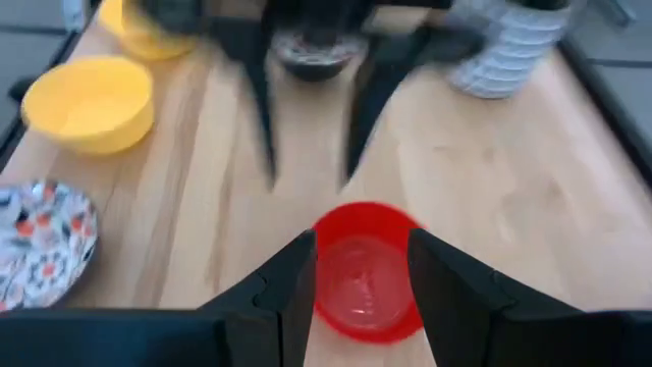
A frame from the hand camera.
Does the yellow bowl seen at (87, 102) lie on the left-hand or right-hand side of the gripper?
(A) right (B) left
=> B
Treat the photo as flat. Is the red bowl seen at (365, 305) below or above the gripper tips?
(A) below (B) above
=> A
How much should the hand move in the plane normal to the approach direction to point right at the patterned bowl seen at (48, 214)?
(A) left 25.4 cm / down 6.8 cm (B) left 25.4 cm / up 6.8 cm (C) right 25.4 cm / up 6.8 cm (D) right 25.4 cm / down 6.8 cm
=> A
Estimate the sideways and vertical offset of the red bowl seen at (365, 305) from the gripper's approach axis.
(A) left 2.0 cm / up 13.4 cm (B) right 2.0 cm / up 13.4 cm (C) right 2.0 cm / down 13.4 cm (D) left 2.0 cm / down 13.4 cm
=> C
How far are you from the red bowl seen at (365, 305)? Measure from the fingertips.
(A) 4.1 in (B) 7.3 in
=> B
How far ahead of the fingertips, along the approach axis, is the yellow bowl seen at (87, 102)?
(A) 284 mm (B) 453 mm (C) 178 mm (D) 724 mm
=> A
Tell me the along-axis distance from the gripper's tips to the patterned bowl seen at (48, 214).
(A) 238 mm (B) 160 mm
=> B
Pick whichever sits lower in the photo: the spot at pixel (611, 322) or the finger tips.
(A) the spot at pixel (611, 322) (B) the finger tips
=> A
